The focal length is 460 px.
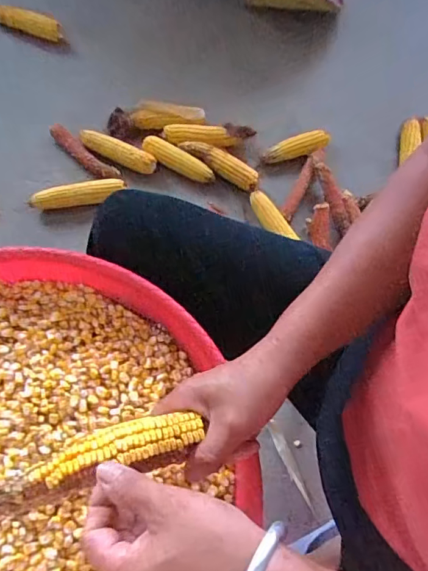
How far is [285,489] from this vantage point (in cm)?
79.5

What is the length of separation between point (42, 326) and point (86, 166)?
660 millimetres

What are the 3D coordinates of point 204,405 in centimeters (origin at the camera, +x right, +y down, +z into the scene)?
(-0.7, 9.5, 35.6)

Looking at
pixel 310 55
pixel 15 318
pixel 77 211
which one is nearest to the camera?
pixel 15 318

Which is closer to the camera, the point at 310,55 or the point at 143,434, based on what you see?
the point at 143,434

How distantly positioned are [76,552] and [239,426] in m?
0.20

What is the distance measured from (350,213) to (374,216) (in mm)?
672

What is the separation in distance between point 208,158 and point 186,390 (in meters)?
0.79

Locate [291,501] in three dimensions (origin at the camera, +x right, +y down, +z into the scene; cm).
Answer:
(13.5, 37.4, 78.6)

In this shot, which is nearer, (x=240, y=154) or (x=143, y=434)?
(x=143, y=434)

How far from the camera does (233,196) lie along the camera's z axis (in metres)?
1.05

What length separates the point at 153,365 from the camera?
47.0 cm

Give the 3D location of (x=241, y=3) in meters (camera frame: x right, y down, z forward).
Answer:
(0.083, -0.843, 1.376)

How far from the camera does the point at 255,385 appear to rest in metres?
0.35

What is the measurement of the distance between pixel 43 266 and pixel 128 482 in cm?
27.8

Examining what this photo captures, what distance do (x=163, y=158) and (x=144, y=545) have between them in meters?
0.92

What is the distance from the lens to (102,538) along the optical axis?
0.925 feet

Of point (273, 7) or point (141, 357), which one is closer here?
point (141, 357)

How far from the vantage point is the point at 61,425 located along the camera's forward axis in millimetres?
430

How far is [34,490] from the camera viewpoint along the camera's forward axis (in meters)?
0.31

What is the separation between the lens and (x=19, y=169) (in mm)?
1106

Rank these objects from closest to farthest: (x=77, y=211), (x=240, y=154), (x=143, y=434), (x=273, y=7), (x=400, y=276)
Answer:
(x=143, y=434) → (x=400, y=276) → (x=77, y=211) → (x=240, y=154) → (x=273, y=7)

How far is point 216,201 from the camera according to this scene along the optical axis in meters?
1.05
